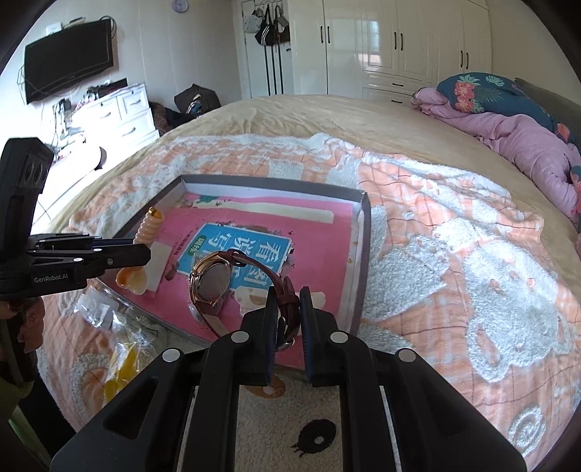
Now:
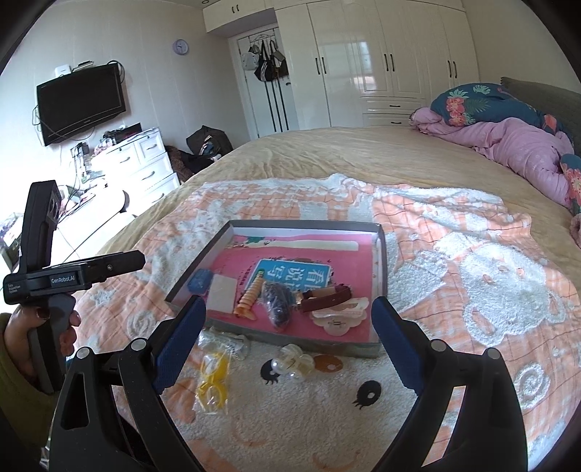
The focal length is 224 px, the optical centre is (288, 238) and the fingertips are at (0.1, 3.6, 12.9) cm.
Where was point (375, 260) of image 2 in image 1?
[354, 239]
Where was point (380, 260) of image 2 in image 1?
[360, 240]
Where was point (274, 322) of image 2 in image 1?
[197, 312]
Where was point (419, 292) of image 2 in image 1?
[410, 293]
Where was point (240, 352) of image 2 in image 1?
[152, 347]
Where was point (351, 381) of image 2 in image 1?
[293, 415]
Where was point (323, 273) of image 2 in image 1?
[280, 248]
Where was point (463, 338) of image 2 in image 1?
[462, 370]
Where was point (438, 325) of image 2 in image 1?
[432, 347]
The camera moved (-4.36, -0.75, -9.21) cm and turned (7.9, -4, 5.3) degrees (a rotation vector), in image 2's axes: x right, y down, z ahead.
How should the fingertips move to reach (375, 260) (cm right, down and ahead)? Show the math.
Same point in image 1: (354, 239)
Lens distortion: small
Without the rotation = (354, 239) rotated by (-7.9, 4, -5.3) degrees = (373, 263)
Parallax in y = 263 − 260 = 3 px, too small to triangulate
Estimated depth ≈ 34.6 cm
Right of the camera ≈ 14.3 cm
Down from the camera ≈ 3.6 cm
From the fingertips = (right, down, depth) − fingertips = (14.3, 3.6, 34.6) − (0.1, 3.6, 12.9) = (14.2, 0.0, 21.7) cm
Is that point where the fingertips would close? no
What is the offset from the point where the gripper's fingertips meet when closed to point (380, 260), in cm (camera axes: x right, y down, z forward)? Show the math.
Same point in image 1: (360, 240)
Lens distortion: small
Without the rotation = (360, 240) rotated by (-7.9, 4, -5.3) degrees = (380, 264)
Parallax in y = 264 − 260 = 4 px, too small to triangulate
Estimated depth ≈ 32.6 cm
Right of the camera ≈ 14.3 cm
Down from the camera ≈ 3.4 cm
From the fingertips = (right, down, depth) − fingertips = (14.3, 3.4, 32.6) − (0.1, 3.6, 12.9) = (14.2, -0.2, 19.7) cm
Is that point where the fingertips would close? no
